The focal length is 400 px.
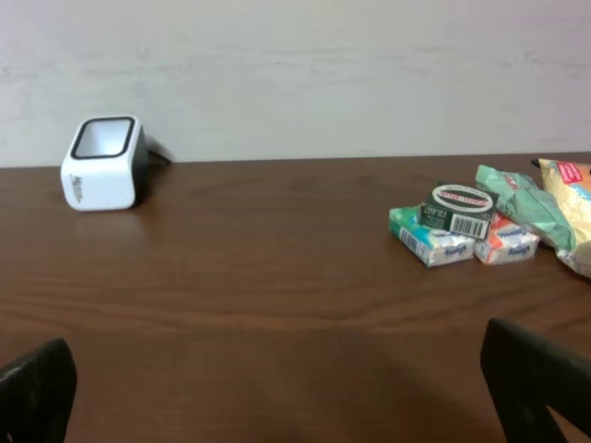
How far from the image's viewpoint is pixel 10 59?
531 mm

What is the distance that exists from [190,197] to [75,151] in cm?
15.3

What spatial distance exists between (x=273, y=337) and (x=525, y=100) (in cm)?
50.7

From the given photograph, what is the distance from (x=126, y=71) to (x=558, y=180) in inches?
21.62

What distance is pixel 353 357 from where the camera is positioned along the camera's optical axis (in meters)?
0.301

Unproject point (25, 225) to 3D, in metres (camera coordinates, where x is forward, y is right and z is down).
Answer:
(0.463, -0.331, 0.005)

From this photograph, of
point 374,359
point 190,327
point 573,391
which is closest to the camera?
point 573,391

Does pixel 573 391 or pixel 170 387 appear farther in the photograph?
pixel 170 387

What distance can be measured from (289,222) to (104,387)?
258 mm

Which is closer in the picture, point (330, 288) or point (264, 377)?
point (264, 377)

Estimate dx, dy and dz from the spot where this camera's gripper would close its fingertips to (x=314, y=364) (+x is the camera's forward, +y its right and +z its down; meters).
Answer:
(0.200, 0.021, 0.071)

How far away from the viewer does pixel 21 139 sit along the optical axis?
1.944ft

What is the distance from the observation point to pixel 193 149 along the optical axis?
0.607 meters

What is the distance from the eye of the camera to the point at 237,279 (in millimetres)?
376

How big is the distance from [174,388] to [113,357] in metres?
0.061

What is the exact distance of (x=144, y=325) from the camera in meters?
0.327

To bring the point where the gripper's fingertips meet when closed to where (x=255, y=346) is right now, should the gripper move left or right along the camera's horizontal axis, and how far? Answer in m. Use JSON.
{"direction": "left", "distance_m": 0.024}

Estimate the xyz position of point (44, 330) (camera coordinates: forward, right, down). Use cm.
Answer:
(32.1, -21.1, 9.2)

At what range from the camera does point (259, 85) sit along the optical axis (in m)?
0.559

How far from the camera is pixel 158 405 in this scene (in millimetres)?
265

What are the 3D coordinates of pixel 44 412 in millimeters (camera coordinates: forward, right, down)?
(76, -50, 38)

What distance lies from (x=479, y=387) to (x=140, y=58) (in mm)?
543

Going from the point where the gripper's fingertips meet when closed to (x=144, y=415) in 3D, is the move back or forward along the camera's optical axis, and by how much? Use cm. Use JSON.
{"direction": "forward", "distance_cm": 16.4}

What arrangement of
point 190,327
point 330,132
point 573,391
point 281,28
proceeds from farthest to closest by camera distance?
point 330,132, point 281,28, point 190,327, point 573,391

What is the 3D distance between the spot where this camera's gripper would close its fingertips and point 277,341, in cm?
22.6

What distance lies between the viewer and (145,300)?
35.3 cm
